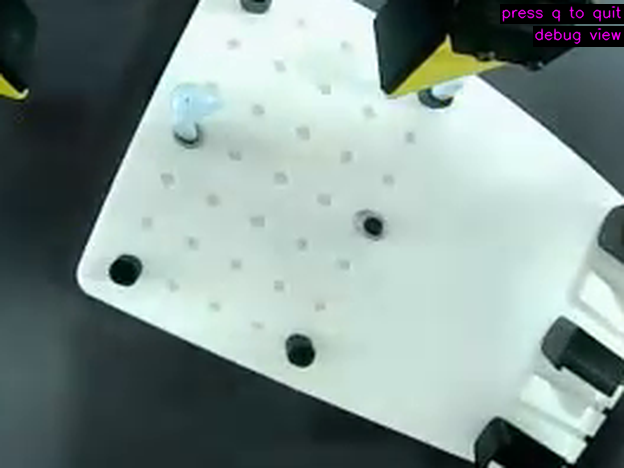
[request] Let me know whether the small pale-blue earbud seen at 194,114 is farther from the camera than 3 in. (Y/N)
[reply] Y
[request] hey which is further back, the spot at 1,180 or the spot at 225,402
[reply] The spot at 225,402
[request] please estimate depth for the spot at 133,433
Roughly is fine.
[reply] Roughly 9 in
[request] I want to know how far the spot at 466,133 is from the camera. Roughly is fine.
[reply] Roughly 8 in
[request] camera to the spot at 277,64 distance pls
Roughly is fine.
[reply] Roughly 7 in
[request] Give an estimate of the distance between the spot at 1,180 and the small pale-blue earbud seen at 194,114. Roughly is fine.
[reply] Roughly 4 in
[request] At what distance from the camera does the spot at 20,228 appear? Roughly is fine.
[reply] Roughly 8 in
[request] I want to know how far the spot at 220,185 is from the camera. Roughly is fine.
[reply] Roughly 8 in
